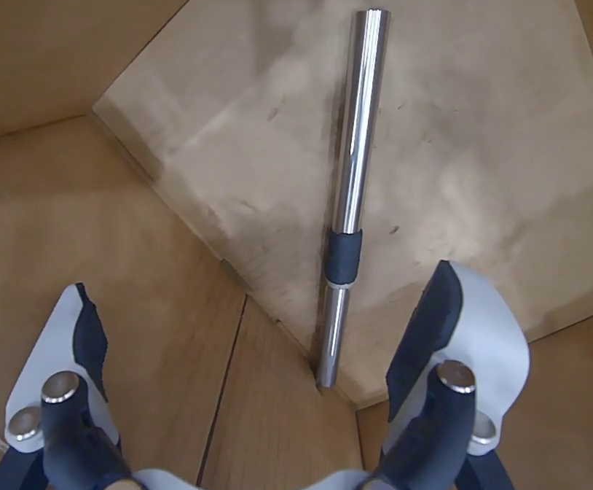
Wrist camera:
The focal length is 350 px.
Input: Between the point at (338,119) and the point at (436,239), which is at greater depth? Use a full sentence.
Output: Checking the point at (338,119) against the point at (436,239), the farther from the camera turns out to be the point at (436,239).
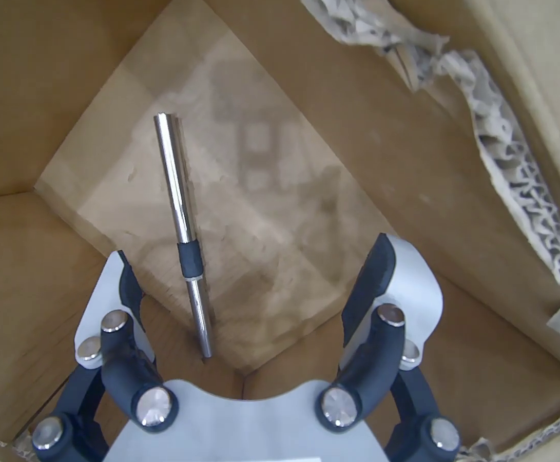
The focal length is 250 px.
Input: Between the point at (264,58) and the point at (192,361), which is at greater depth? Use a full sentence.
Output: Checking the point at (264,58) against the point at (192,361), the farther from the camera turns out to be the point at (192,361).
